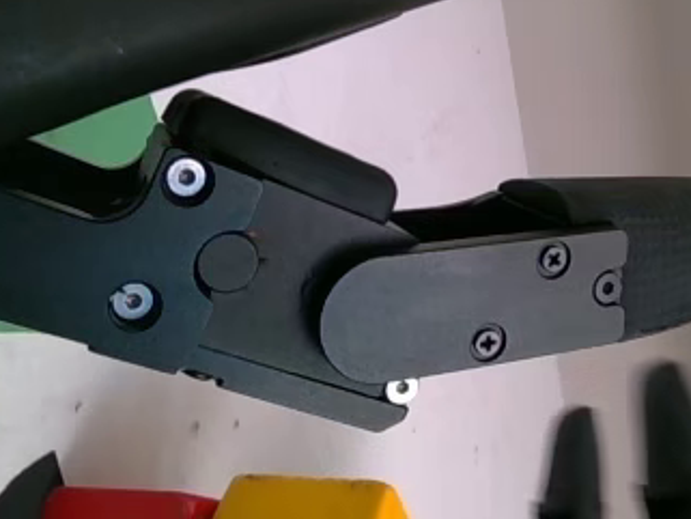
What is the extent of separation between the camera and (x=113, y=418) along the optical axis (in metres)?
0.26

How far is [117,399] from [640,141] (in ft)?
1.28

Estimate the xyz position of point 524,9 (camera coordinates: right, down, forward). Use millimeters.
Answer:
(119, -167, 544)

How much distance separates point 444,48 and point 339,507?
1.082 ft

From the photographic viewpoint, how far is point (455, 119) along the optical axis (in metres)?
0.49

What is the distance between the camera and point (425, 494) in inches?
16.40

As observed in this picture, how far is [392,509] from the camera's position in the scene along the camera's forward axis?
216 mm

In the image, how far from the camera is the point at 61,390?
24.0 cm

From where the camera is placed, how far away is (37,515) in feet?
0.76

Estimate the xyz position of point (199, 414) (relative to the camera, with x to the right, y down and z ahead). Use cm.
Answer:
(-4.7, 5.0, 28.8)

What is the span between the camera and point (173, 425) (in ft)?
0.91

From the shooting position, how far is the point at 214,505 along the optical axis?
0.23 m

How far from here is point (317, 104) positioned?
0.36 m

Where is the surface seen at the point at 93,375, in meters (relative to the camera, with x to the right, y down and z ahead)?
(-0.071, 0.032, 0.250)
